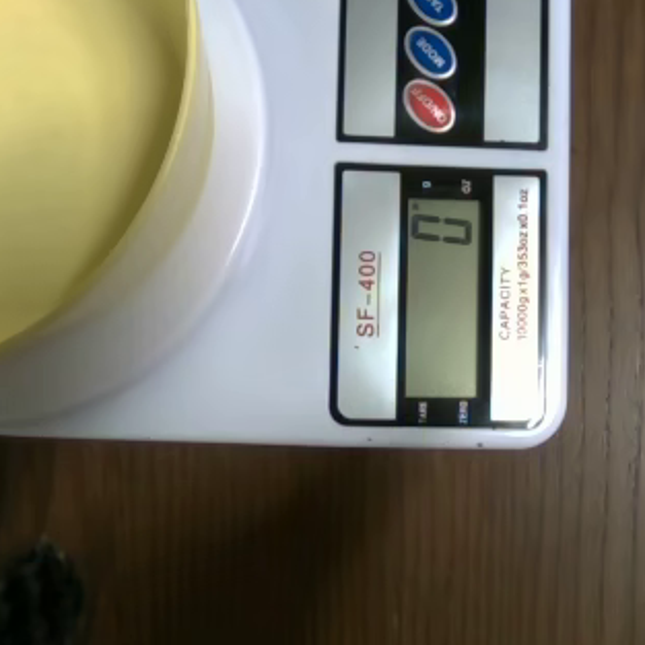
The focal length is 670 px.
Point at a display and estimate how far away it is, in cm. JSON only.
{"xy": [442, 219], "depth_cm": 17.6}
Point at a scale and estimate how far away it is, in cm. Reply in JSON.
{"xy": [359, 281], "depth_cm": 17.5}
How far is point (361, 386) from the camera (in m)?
0.173
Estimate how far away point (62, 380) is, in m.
0.161
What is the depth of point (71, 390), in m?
0.163
